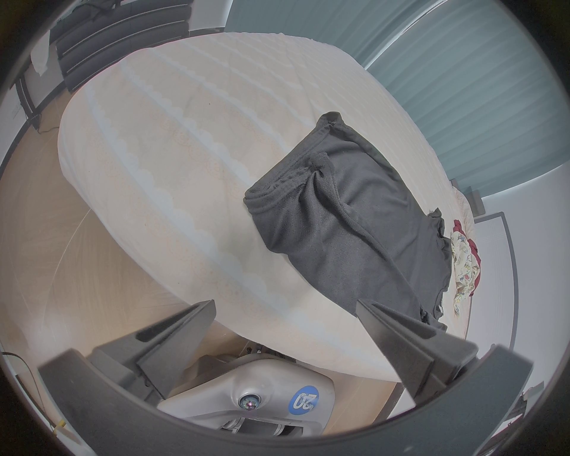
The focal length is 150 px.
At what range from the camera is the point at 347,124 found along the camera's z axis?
0.903ft

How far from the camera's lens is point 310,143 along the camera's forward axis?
0.199 m

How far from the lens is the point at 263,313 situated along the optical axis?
0.443 ft

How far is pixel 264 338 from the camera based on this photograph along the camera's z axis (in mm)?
139

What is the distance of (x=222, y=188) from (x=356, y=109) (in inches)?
16.46

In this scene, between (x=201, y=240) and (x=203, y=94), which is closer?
(x=201, y=240)

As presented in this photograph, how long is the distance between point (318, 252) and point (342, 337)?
0.116 meters

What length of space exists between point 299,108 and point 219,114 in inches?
5.48

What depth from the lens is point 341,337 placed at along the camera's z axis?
0.522 ft

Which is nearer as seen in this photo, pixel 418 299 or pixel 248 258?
pixel 248 258

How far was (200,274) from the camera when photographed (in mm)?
120

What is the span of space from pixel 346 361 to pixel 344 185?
24.8 cm

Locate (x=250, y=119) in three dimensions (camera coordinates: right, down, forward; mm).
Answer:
(-45, -143, 175)

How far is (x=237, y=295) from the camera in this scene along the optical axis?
12.9cm

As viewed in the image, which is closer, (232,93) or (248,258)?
(248,258)

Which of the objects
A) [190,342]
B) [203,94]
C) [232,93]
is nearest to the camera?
[190,342]

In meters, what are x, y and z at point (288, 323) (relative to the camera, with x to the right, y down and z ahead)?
(0.004, 0.097, 0.141)

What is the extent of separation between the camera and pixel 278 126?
7.52 inches

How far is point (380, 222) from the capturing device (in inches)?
9.07

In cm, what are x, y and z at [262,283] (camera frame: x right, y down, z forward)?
(-2.1, 5.1, 13.9)

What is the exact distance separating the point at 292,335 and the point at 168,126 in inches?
10.44

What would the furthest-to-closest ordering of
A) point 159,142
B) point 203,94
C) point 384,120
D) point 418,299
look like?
point 384,120 → point 418,299 → point 203,94 → point 159,142

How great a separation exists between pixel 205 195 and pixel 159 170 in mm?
55
